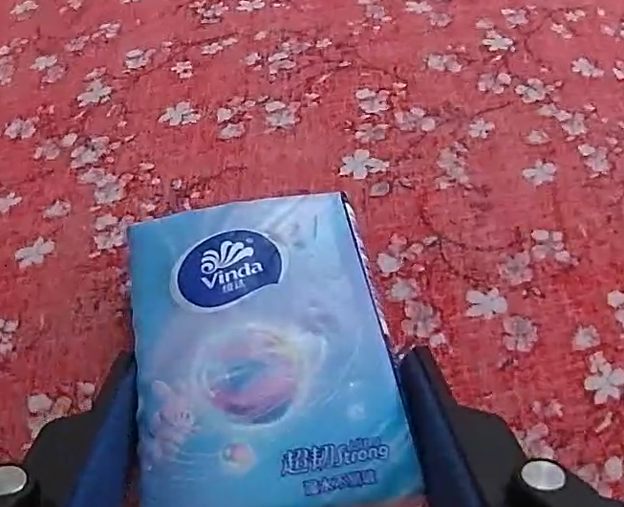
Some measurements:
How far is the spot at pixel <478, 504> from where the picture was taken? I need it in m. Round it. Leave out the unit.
0.07
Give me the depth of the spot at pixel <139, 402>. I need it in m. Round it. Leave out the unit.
0.10
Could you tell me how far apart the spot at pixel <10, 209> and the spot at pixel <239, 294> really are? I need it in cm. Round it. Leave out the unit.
9
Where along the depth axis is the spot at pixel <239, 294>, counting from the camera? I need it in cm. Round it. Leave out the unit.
11
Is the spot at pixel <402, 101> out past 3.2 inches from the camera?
Yes.
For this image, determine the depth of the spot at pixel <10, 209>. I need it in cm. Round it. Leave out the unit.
16
